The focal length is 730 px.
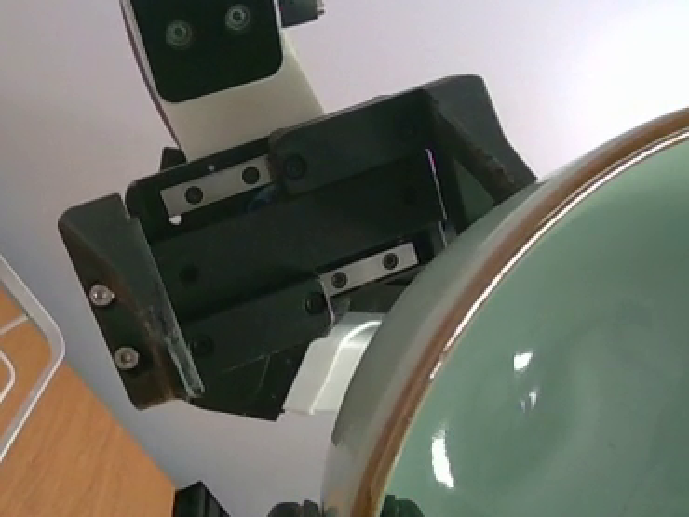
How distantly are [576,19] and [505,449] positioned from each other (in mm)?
656

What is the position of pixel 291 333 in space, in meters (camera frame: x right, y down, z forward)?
(-0.018, 0.025, 0.242)

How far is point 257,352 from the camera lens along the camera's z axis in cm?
24.2

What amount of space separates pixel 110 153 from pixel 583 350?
63.6 centimetres

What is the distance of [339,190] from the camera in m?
0.244

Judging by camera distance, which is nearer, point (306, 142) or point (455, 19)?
point (306, 142)

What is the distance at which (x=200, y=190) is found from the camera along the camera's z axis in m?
0.241

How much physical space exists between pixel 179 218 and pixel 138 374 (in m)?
0.056

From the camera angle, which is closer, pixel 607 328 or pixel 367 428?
pixel 367 428

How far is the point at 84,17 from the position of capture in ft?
2.158

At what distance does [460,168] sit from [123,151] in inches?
21.31

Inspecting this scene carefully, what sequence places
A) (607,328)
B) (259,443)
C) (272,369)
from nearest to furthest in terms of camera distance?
(607,328), (272,369), (259,443)

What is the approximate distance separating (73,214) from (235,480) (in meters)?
0.705

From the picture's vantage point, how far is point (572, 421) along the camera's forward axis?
14.1 centimetres

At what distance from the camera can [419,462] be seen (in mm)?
126

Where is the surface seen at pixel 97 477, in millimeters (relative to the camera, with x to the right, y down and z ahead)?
(-227, 201, 658)

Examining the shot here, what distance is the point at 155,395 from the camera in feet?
0.704

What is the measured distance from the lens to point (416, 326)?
0.086 metres

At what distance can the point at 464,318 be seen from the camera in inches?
3.18

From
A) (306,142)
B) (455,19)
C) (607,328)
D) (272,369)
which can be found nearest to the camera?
(607,328)

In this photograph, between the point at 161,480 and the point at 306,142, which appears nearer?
the point at 306,142

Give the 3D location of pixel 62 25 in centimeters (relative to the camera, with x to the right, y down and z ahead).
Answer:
(-25.5, -21.1, 65.8)

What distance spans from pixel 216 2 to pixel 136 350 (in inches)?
4.11
